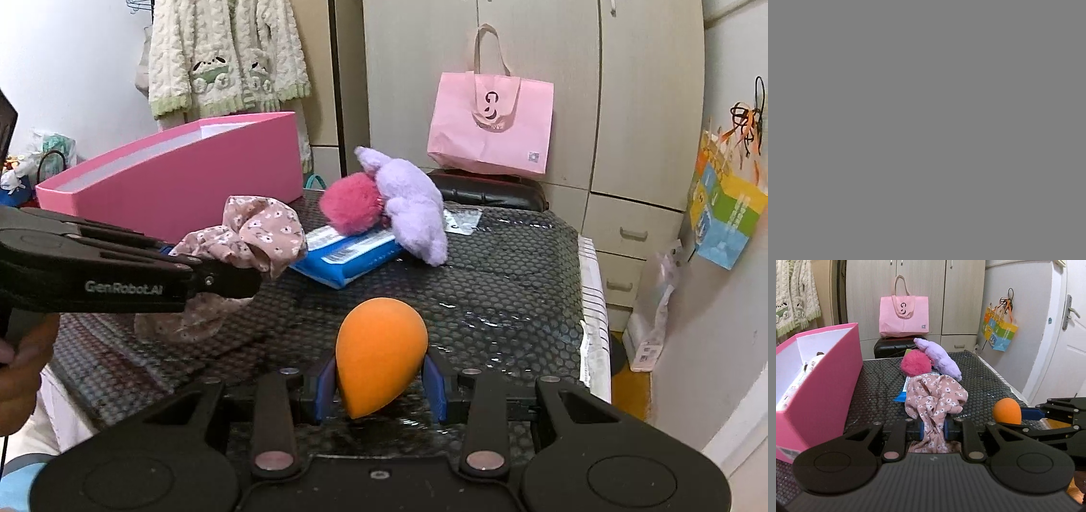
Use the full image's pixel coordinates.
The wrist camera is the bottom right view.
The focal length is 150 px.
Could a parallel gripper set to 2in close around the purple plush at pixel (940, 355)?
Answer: yep
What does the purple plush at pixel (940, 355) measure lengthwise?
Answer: 4.4in
